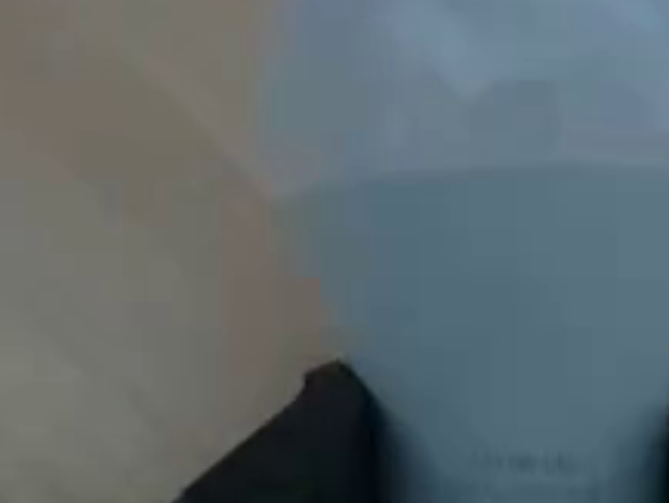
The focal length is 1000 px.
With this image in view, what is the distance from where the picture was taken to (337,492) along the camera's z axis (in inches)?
3.18

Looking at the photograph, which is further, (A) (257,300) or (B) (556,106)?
(A) (257,300)

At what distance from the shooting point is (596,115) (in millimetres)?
95

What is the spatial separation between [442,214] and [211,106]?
0.200 feet

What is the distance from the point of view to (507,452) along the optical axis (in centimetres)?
9.3

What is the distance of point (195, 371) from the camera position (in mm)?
139

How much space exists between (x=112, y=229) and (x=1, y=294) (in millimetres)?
17

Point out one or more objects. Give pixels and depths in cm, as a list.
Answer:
- white frosted pear-shaped lightbulb (519, 149): 9.4 cm

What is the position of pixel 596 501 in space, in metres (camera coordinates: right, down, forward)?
(0.025, 0.023, 0.092)

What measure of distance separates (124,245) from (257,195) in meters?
0.020

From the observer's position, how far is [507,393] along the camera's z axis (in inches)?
3.66

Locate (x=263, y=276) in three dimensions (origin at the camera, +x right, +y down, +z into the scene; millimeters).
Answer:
(-9, 3, 140)

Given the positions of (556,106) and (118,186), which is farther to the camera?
(118,186)

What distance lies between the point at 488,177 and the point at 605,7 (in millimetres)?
22

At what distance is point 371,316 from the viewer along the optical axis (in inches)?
3.92

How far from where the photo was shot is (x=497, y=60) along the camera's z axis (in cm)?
9.6

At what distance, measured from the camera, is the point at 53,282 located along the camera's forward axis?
0.143 metres
